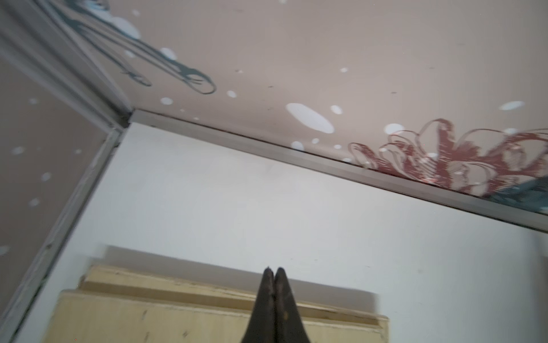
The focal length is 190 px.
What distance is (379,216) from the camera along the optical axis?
243 mm

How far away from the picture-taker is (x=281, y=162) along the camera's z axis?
25.6 centimetres

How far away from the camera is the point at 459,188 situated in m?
0.28

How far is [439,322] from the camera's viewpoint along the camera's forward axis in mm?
211

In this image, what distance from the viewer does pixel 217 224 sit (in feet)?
0.73

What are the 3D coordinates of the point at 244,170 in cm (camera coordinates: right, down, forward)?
(-3.6, 0.4, 24.7)

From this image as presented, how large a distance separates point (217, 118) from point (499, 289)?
0.40 metres

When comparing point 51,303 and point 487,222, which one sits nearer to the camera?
point 51,303

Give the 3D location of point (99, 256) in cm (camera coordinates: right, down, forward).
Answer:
(-18.5, 8.8, 20.4)

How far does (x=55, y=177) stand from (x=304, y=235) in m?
0.31

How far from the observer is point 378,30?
0.430ft

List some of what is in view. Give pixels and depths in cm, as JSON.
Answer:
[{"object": "flat wooden board", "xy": [207, 323], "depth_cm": 17.6}]

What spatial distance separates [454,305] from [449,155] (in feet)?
0.53

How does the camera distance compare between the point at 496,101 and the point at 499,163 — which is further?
the point at 499,163

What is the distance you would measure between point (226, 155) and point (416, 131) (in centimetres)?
22.0

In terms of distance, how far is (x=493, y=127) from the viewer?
18.2 cm

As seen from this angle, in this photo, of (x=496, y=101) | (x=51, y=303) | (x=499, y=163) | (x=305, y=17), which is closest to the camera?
(x=305, y=17)

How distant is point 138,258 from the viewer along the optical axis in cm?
20.6
